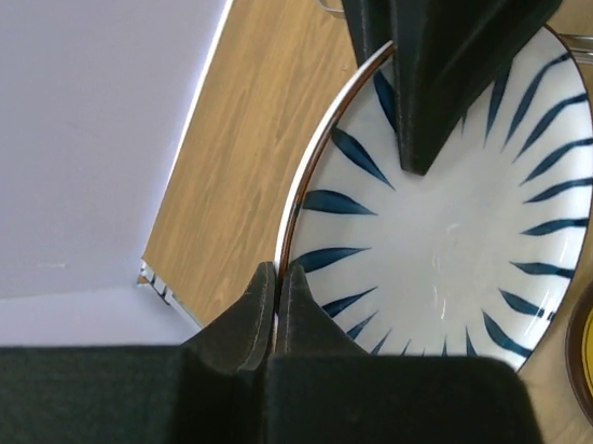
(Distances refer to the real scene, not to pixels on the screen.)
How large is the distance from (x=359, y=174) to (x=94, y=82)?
37.9 centimetres

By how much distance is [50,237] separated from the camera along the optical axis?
0.478m

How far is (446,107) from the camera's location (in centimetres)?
15.1

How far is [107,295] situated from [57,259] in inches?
3.29

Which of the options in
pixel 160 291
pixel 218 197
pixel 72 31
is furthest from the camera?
pixel 160 291

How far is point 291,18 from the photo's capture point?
42.7 centimetres

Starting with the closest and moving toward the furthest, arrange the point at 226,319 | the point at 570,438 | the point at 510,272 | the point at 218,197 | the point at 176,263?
the point at 226,319
the point at 510,272
the point at 570,438
the point at 218,197
the point at 176,263

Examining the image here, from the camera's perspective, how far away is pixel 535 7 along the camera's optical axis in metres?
0.140

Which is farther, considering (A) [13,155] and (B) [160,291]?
(B) [160,291]

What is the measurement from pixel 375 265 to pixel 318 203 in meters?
0.051

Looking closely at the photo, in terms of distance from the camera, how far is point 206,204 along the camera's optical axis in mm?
500

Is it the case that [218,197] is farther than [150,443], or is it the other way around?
[218,197]

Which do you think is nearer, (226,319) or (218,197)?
(226,319)

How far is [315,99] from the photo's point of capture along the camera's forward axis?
16.00 inches

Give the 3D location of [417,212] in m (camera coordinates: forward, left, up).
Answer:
(0.192, -0.055, 0.004)

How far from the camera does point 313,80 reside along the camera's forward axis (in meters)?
0.409

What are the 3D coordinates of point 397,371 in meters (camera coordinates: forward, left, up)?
(0.033, -0.008, -0.012)

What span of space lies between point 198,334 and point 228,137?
41.4 cm

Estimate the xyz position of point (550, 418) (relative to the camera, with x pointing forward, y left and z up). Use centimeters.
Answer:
(27.9, -17.1, -13.3)

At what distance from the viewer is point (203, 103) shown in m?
0.508

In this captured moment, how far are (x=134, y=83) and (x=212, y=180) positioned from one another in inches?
5.31

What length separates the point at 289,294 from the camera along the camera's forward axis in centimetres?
11.2

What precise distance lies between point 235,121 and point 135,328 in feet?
0.909
